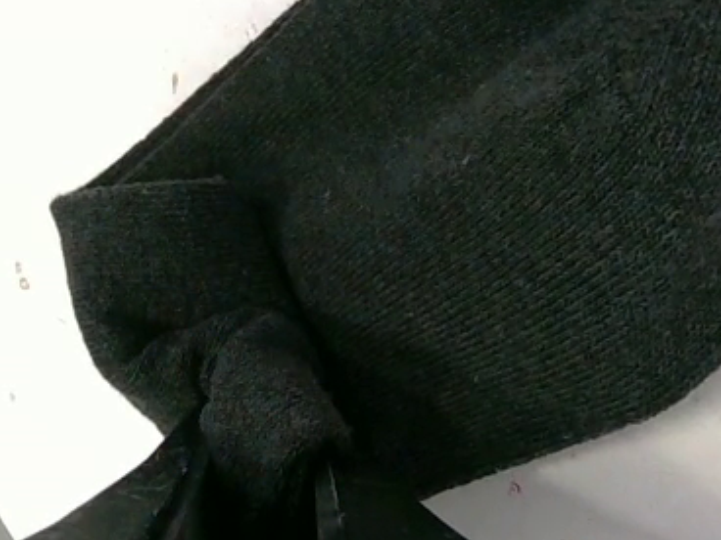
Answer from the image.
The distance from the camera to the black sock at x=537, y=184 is 11 cm.
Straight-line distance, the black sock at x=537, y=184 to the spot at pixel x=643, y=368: 3 cm.
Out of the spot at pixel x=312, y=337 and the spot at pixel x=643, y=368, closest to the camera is the spot at pixel x=643, y=368.
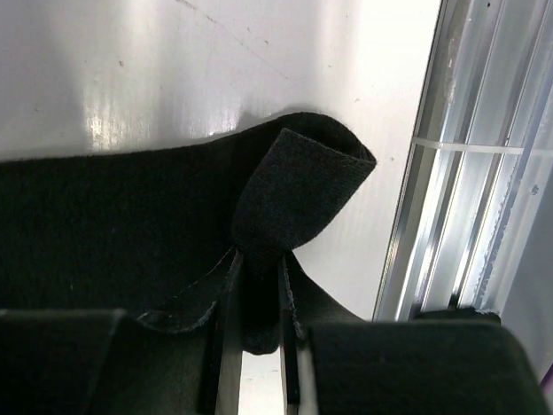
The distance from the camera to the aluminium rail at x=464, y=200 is 20 cm.
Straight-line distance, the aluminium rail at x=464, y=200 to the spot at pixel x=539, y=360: 17 cm.
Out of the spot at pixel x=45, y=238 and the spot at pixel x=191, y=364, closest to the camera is the spot at pixel x=191, y=364.
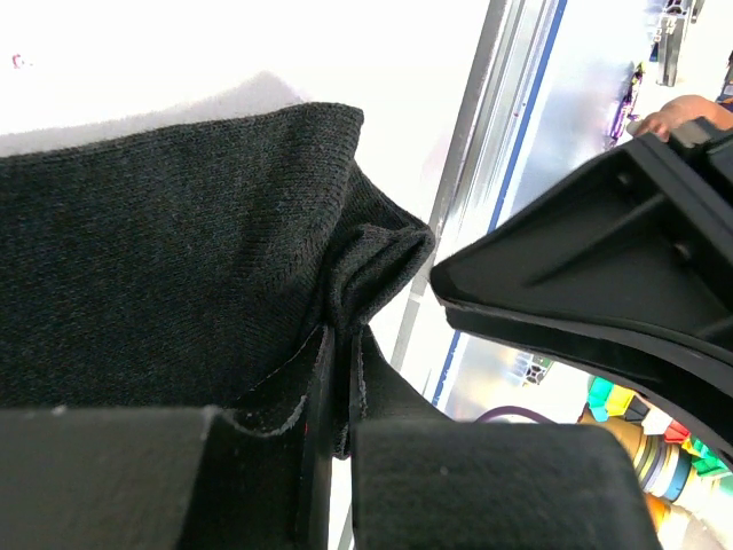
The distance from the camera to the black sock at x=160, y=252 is 8 cm.
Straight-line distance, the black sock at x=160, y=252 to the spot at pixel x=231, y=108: 4 cm.
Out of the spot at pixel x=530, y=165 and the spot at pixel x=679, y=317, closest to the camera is the spot at pixel x=679, y=317.
